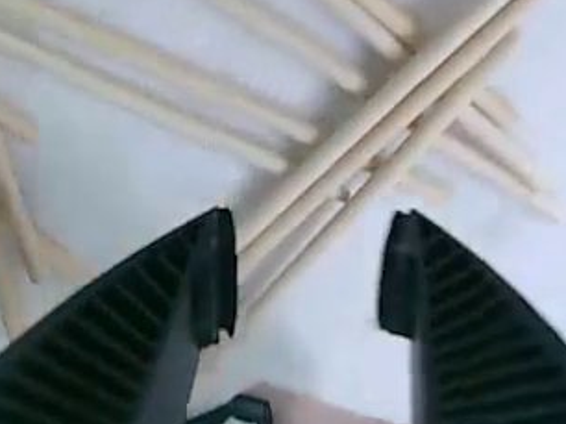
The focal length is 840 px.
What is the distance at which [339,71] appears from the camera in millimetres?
211

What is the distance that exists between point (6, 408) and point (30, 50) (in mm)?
133

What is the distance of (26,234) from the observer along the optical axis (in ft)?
0.764

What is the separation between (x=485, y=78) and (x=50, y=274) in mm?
132

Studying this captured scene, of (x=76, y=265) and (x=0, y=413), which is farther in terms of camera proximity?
(x=76, y=265)

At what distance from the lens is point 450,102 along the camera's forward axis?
0.215 metres

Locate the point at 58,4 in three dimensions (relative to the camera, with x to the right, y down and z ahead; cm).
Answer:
(-5.6, -5.1, 20.4)

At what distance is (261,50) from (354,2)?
0.086 ft

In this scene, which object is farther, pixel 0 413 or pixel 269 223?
pixel 269 223

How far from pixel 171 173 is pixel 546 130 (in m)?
0.100

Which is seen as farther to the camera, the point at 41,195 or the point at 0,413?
the point at 41,195

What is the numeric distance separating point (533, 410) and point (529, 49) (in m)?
0.134

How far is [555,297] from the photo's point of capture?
0.247m

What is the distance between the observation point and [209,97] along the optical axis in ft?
0.701

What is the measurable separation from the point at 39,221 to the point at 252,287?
0.064 meters

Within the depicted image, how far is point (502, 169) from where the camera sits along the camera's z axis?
0.740 ft

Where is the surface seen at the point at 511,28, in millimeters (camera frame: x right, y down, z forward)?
(56, -45, 205)

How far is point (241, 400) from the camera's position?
26.5 centimetres

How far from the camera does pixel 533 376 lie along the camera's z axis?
99mm

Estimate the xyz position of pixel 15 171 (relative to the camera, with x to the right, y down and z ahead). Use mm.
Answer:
(-73, -11, 227)

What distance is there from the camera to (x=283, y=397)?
0.879 ft
